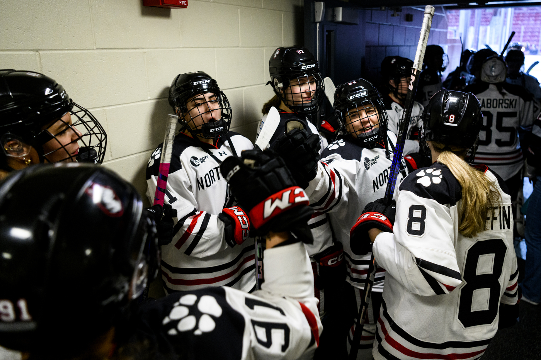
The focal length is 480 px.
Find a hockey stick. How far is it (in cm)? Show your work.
Position in the image: (263, 145)
Edge pixels: (257, 288), (273, 106)
Span in the image = √((273 − 257)² + (288 − 106)²) = 183 px
Physical span ≈ 74.7 cm
Depth = focal length × physical span ÷ span in the image = 480 × 74.7 ÷ 183 = 195.9 cm
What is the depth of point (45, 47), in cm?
166.9
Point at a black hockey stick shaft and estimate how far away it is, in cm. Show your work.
Position in the image: (409, 102)
Edge pixels: (388, 204), (430, 6)
Span in the image = √((430 − 388)² + (204 − 6)²) = 202 px
Physical span ≈ 72.9 cm
Depth = focal length × physical span ÷ span in the image = 480 × 72.9 ÷ 202 = 173.2 cm
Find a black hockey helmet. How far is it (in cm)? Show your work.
Position in the image: (451, 121)
Edge pixels: (419, 133), (480, 110)
Span in the image = √((480 − 419)² + (133 − 110)²) = 65 px
Physical span ≈ 21.6 cm
Depth = focal length × physical span ÷ span in the image = 480 × 21.6 ÷ 65 = 159.5 cm
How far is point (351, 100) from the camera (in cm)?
208.7
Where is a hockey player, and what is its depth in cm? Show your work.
Position in the image: (303, 109)
Edge pixels: (290, 46), (324, 312)
Span in the image = √((324 − 290)² + (312 − 46)²) = 268 px
Physical span ≈ 131.3 cm
Depth = focal length × physical span ÷ span in the image = 480 × 131.3 ÷ 268 = 235.2 cm
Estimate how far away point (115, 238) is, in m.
0.972
